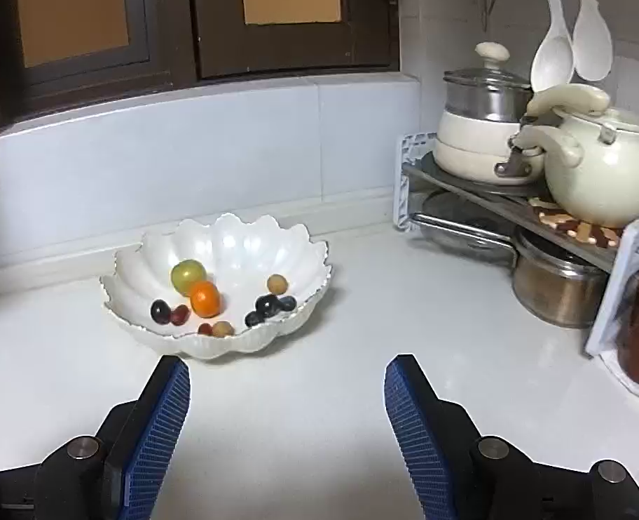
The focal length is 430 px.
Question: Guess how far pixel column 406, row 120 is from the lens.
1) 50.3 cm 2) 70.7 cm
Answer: 2

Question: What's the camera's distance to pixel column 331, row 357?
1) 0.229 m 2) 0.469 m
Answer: 2

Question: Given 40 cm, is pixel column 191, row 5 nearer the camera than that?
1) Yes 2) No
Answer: 2

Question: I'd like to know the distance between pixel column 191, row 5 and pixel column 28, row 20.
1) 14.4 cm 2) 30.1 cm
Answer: 2

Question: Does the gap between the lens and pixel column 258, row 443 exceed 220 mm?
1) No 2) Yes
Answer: 2

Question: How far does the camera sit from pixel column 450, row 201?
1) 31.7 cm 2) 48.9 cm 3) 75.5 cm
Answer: 3

